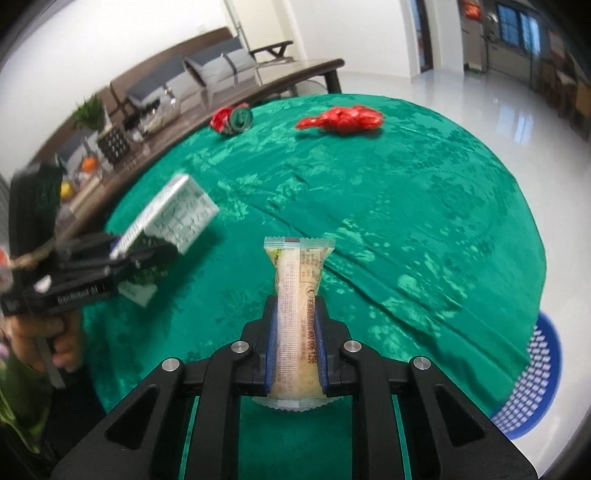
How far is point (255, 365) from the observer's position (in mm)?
67

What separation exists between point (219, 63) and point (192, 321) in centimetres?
219.1

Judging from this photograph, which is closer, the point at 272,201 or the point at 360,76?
the point at 272,201

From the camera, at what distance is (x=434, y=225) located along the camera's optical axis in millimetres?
161

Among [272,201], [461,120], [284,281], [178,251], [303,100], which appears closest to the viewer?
[284,281]

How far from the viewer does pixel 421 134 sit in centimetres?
25.0

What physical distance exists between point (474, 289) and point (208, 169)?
36.5 cm

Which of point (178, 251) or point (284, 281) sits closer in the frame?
point (284, 281)

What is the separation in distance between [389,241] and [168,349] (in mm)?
200

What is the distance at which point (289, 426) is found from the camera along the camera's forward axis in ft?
0.35

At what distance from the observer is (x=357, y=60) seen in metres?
1.86

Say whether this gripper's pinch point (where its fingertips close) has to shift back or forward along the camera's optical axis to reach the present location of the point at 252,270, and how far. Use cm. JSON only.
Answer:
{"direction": "forward", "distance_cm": 5.4}

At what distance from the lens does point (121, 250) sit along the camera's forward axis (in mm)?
142

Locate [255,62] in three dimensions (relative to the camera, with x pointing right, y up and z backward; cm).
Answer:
(-36.1, 175.4, -165.6)

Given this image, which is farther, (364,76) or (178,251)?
(364,76)

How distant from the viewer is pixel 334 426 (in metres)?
0.10

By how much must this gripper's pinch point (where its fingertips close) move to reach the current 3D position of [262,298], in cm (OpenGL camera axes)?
(-2.4, -0.3, -3.6)

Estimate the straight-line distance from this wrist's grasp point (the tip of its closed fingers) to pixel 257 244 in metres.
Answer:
0.09

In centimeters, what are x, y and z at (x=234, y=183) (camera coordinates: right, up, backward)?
(-7.4, 7.7, -27.4)

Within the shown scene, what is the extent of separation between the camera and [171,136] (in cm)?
47.7

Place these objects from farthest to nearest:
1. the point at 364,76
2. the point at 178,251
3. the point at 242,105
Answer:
the point at 364,76
the point at 242,105
the point at 178,251

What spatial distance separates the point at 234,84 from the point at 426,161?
33.38 inches

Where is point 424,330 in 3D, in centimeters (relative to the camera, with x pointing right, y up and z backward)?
(7.8, -5.1, -11.3)

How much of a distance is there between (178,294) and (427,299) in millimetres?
203

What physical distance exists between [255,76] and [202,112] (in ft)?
1.21

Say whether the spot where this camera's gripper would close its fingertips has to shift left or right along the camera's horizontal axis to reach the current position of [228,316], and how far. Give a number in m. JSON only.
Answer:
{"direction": "left", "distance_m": 0.050}

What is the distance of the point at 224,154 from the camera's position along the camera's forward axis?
34.9 centimetres
